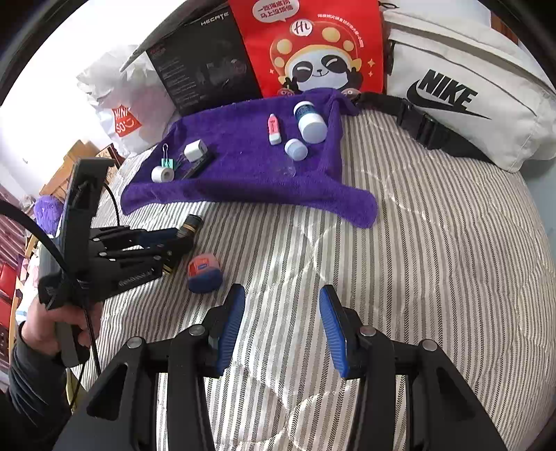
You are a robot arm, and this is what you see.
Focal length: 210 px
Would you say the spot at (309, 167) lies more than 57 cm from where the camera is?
no

